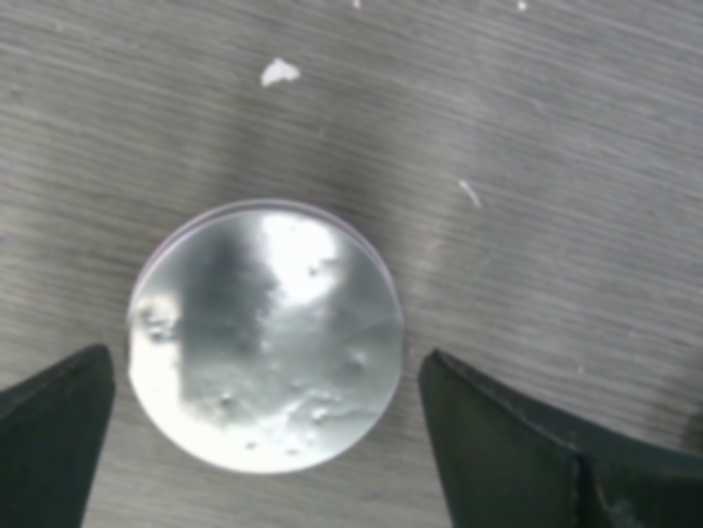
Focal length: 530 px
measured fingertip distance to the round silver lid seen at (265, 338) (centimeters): 1.4
